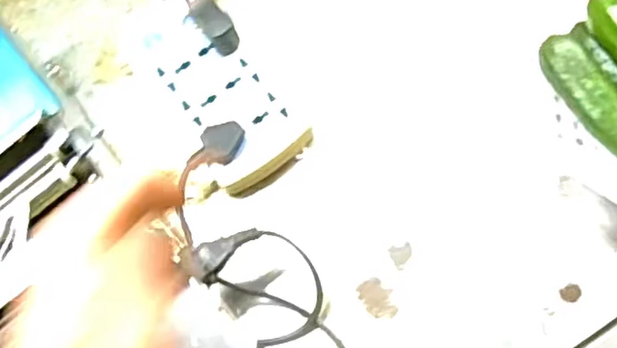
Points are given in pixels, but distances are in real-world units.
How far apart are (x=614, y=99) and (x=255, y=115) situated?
269 millimetres

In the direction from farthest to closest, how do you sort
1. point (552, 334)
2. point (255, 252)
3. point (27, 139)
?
point (255, 252), point (552, 334), point (27, 139)

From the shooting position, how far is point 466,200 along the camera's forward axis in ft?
1.703

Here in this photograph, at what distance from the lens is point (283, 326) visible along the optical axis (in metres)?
0.488

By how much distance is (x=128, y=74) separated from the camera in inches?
21.75

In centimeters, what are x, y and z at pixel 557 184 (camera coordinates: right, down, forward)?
(19.6, 1.1, 51.4)

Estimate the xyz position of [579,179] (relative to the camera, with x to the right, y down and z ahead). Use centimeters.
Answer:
(21.0, 0.7, 50.6)

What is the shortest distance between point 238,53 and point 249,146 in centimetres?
8.7

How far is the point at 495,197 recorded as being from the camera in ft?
1.696

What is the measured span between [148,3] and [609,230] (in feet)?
1.488

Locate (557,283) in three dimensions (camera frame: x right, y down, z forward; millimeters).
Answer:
(191, 87, 489)

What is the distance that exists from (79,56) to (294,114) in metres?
0.226

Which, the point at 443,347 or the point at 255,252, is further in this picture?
the point at 255,252

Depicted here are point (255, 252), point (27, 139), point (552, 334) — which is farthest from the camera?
point (255, 252)

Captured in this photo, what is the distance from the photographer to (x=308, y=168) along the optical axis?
20.96 inches

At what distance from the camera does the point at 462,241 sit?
1.656 feet

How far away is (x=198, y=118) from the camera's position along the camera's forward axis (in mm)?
515

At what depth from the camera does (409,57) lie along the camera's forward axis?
54.9 cm

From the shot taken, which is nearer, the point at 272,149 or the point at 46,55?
the point at 272,149

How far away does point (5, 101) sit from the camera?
373 millimetres

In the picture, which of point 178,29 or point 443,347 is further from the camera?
point 178,29

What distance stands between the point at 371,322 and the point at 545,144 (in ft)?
0.663

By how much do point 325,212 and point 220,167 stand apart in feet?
0.318
